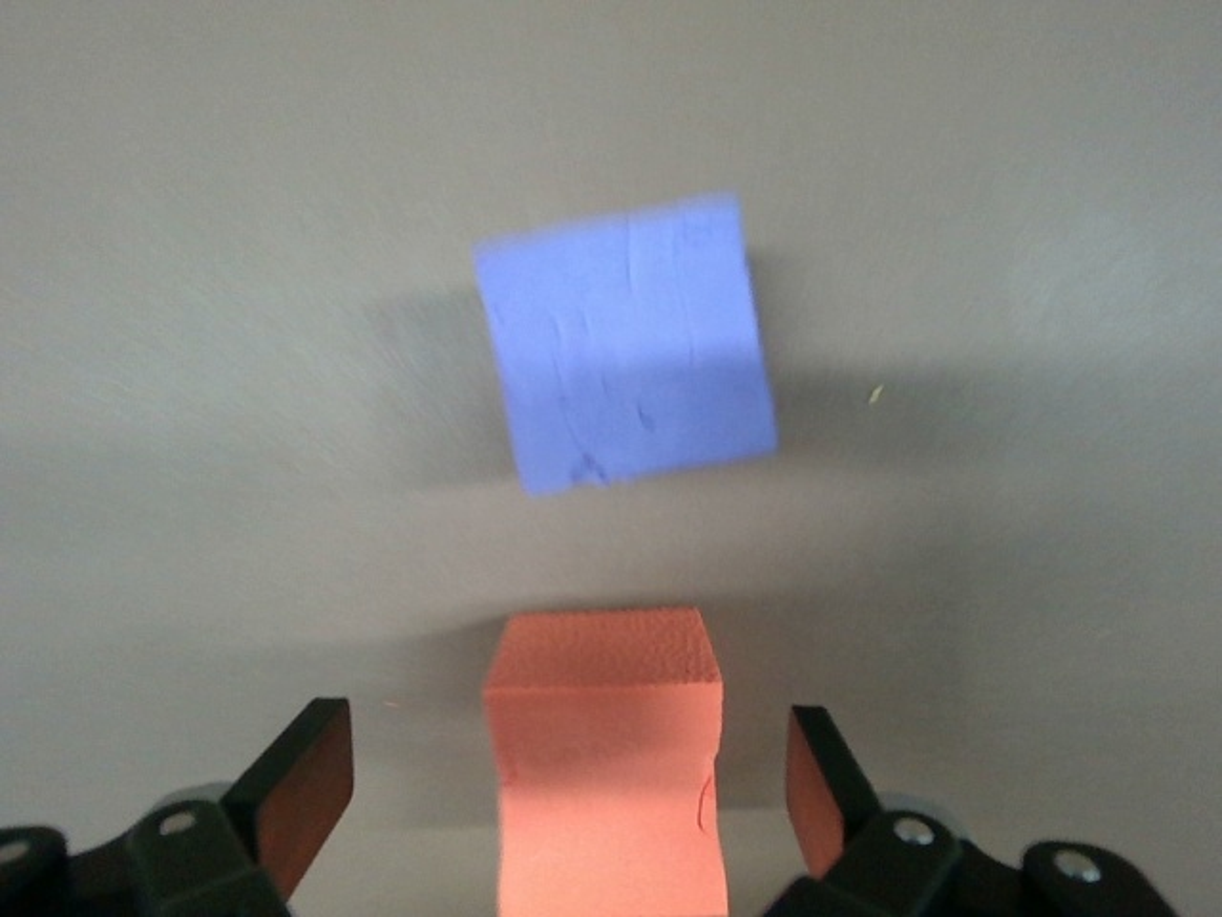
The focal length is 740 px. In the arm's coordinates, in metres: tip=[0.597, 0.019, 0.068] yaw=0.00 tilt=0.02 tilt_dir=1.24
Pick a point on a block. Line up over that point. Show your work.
Block: pixel (621, 314)
Spot straight below the gripper: (573, 724)
Offset right in the picture ≈ 0.014 m
Offset up in the picture ≈ 0.095 m
Picture right, in the arm's axes = (cos(yaw), sin(yaw)) = (cos(0.00), sin(0.00)) = (1.000, 0.000)
Picture up, in the arm's axes = (-sin(yaw), cos(yaw)) = (0.000, 1.000)
Move = offset right × picture right + offset up × picture up = 0.014 × (1.000, 0.000) + 0.095 × (0.000, 1.000) = (0.014, 0.095) m
Target = tip + move = (0.597, 0.019) + (0.014, 0.095) = (0.611, 0.114) m
Distance to move = √(0.014² + 0.095²) = 0.096 m
Lined up to begin with (within 0.02 m)? 0.096 ≥ 0.02, so no
